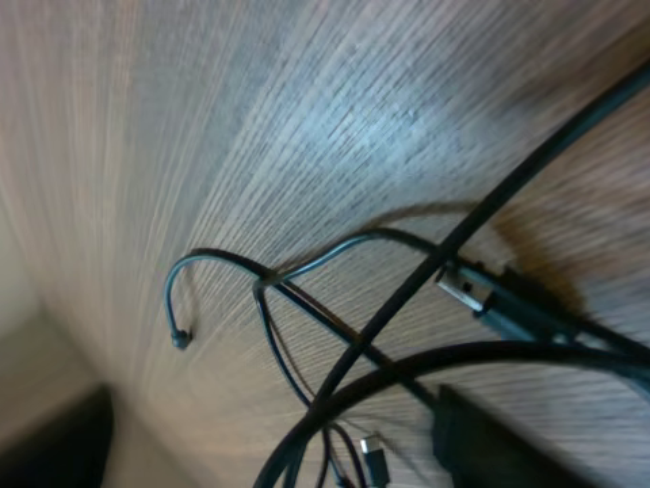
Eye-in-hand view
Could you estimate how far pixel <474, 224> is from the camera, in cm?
11.4
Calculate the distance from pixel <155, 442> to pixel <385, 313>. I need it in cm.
84.3
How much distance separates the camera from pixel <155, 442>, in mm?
827
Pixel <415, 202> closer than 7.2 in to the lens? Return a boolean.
True
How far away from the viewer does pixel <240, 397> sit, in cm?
32.0
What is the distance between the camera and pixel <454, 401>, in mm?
85
